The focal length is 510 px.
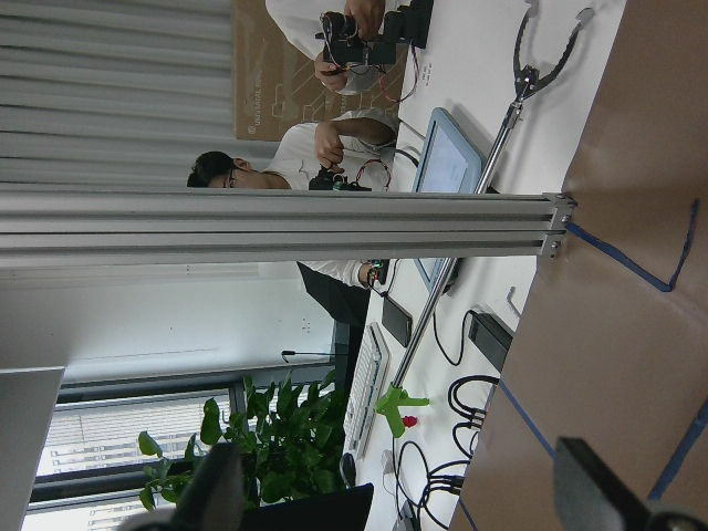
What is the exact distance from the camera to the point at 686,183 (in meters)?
0.418

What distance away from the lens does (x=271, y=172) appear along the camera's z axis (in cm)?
157.5

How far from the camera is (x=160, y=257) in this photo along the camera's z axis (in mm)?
437

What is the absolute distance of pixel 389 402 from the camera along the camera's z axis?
102.1 centimetres

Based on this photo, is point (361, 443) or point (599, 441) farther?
point (361, 443)

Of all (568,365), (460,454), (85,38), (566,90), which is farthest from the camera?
(85,38)

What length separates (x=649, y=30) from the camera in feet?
1.457

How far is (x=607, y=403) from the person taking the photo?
50.5cm

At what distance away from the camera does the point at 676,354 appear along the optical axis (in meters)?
0.432

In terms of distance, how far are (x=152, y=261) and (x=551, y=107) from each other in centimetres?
53.9

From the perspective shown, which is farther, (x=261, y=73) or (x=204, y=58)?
(x=204, y=58)

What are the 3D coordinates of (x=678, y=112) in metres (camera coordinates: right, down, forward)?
(0.266, -0.126, 0.422)

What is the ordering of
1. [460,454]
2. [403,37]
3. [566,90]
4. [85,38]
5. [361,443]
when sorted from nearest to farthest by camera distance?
[566,90], [460,454], [403,37], [361,443], [85,38]

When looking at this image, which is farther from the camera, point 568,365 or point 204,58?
point 204,58

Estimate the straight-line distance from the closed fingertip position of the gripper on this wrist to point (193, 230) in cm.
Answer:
32.2

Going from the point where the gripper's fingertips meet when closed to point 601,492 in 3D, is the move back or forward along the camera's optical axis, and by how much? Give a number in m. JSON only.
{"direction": "back", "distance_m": 0.045}

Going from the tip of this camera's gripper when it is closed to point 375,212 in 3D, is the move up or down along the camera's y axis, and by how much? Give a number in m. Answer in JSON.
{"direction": "up", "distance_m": 0.106}

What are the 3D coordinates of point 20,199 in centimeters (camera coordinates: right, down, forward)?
(-25.3, -5.0, 38.6)

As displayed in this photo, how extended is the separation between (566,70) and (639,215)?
0.277m

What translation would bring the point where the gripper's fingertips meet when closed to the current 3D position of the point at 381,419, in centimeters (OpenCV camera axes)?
(5.3, 34.7, 118.8)

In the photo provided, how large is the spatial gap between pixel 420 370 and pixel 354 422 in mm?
457

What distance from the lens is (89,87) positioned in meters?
2.947

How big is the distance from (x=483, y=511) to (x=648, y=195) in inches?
19.80

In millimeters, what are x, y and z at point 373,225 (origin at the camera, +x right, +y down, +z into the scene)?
(16, -38, 479)

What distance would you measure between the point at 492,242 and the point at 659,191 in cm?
15.5

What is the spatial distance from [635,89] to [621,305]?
0.199 m

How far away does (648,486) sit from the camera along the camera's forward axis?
0.461 meters
